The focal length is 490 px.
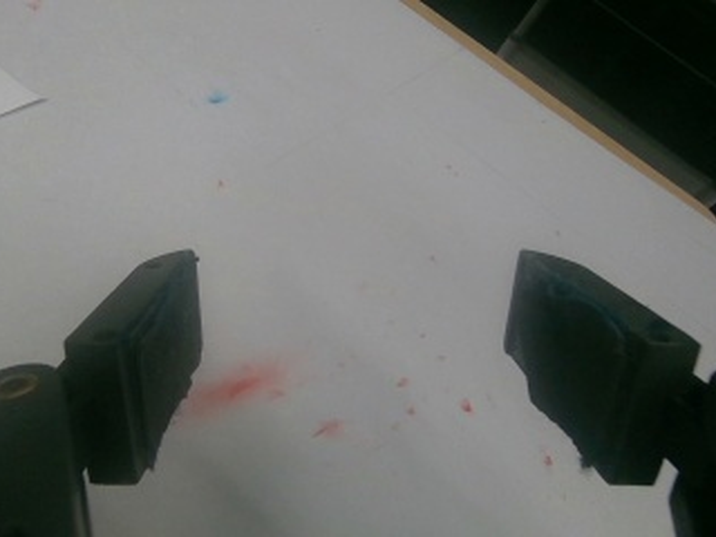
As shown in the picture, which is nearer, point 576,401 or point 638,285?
point 576,401

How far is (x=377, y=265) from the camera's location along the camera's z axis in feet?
0.701

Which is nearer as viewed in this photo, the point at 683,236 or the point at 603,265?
the point at 603,265

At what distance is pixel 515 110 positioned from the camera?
15.37 inches

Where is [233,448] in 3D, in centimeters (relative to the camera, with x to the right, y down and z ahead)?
(-3.6, 5.3, 13.9)

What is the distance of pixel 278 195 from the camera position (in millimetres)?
212

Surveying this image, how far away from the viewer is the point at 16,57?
7.50 inches

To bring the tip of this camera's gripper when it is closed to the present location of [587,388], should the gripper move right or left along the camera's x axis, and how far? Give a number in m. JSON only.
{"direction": "right", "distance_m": 0.037}

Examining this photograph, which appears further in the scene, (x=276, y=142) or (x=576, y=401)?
(x=276, y=142)

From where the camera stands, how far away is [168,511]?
0.400 ft

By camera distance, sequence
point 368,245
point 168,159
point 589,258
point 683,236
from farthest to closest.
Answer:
point 683,236, point 589,258, point 368,245, point 168,159

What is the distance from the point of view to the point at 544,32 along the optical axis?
61.66 inches

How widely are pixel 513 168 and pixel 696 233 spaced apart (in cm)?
18.6

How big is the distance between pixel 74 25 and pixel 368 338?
20.1cm

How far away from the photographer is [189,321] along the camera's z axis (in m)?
0.089

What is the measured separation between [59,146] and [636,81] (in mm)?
1758

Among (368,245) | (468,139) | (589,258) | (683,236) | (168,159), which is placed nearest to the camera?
(168,159)

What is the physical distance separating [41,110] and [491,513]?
8.75 inches

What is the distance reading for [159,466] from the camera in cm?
12.7

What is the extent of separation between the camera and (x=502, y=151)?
337 millimetres

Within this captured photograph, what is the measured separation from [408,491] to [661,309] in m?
0.226

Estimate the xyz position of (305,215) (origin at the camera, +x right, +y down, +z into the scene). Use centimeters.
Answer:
(-2.3, -2.3, 21.2)

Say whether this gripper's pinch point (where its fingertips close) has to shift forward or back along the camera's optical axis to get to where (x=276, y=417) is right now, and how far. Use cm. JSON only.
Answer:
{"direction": "forward", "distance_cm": 3.9}

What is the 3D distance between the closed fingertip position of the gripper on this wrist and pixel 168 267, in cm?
4.3

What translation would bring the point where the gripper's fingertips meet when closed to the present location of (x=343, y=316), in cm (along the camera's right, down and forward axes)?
(-0.5, 1.2, 7.5)

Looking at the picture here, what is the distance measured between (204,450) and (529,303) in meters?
0.097

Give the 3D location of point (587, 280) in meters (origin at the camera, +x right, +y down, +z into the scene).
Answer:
(0.039, 0.002, 0.087)
